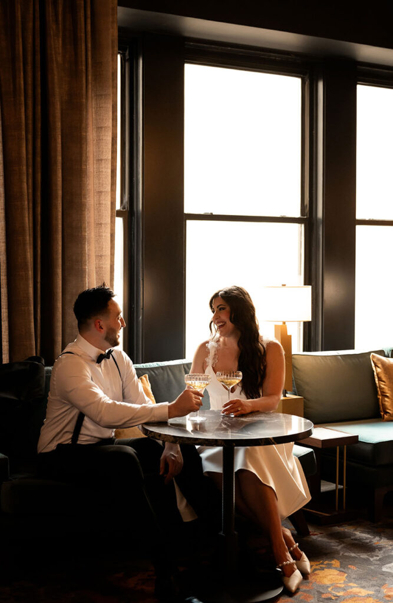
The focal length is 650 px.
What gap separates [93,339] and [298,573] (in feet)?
4.24

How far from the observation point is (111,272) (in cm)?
393

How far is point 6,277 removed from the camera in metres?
3.64

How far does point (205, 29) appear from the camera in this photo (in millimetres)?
4270

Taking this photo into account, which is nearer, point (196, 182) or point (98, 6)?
point (98, 6)

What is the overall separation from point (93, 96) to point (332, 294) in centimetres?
224

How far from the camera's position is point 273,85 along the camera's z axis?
480 cm

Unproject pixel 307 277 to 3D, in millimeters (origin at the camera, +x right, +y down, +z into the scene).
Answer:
(842, -180, 4930)

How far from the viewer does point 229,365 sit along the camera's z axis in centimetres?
313

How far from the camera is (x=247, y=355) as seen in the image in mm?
3088

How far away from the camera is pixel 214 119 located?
460 cm

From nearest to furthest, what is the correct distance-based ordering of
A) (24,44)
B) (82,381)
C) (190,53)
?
(82,381) → (24,44) → (190,53)

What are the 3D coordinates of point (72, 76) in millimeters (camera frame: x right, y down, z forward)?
(-719, -1301, 3773)

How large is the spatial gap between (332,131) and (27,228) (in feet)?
7.99

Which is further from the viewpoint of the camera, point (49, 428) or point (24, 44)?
point (24, 44)

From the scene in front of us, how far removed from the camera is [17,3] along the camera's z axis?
3.57 meters

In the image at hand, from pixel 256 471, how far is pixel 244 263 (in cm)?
220

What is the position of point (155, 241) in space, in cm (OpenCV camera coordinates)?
(-27, -40, 429)

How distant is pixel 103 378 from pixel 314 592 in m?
1.25

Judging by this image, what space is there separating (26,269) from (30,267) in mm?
33

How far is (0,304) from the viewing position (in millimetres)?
3684

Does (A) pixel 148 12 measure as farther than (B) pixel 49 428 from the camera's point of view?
Yes

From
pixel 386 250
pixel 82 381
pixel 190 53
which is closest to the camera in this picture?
pixel 82 381
